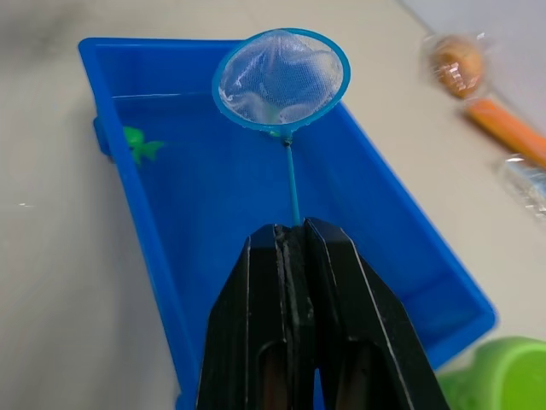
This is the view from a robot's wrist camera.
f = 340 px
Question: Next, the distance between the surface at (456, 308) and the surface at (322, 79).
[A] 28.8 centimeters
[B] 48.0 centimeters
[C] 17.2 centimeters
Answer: C

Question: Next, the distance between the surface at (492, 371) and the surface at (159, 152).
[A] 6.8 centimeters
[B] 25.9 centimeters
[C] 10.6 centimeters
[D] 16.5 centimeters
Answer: B

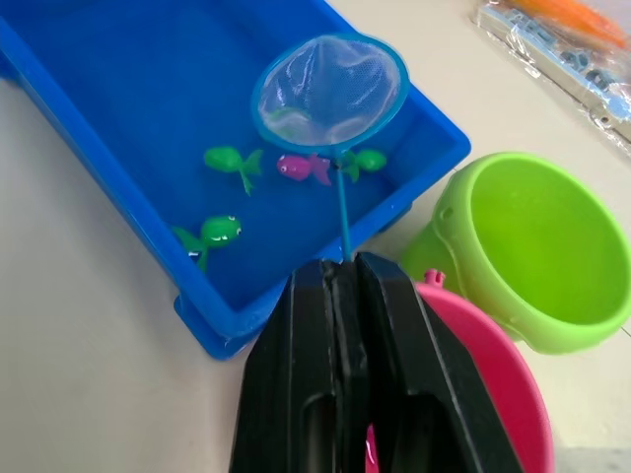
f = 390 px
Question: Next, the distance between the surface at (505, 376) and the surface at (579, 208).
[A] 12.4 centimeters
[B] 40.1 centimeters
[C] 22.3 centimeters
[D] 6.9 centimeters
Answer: A

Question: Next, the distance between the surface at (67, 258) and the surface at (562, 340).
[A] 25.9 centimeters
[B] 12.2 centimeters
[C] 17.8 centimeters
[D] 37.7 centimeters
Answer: A

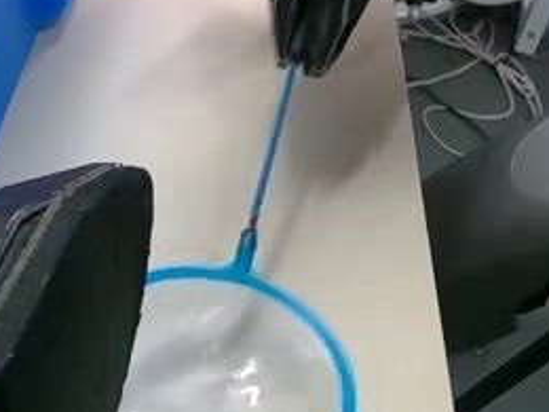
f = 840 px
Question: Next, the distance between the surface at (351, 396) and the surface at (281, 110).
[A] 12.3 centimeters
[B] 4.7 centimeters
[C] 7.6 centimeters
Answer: A

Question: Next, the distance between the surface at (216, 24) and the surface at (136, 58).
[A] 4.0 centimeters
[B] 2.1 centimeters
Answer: A

